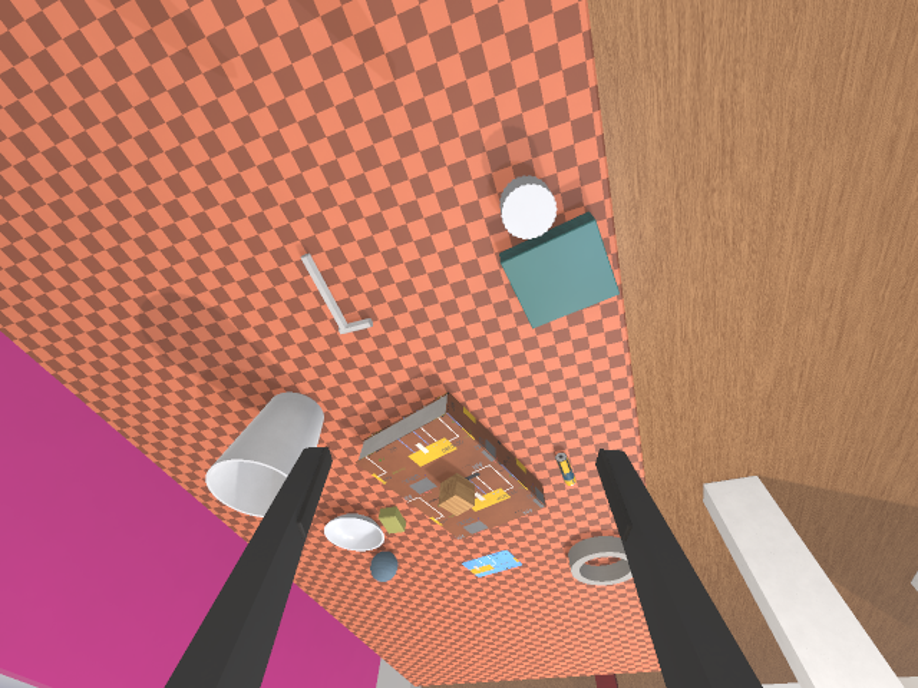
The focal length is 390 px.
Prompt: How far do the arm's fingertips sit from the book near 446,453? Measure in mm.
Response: approx. 333 mm

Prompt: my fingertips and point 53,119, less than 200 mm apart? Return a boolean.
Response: false

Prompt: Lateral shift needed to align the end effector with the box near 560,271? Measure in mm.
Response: right: 80 mm

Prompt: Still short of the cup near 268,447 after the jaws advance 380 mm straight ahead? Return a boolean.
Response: false

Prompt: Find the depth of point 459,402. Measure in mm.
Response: approx. 444 mm

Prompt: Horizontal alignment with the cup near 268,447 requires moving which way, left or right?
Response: left

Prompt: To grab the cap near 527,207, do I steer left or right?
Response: right

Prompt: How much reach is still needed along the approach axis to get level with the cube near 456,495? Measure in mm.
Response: approx. 188 mm

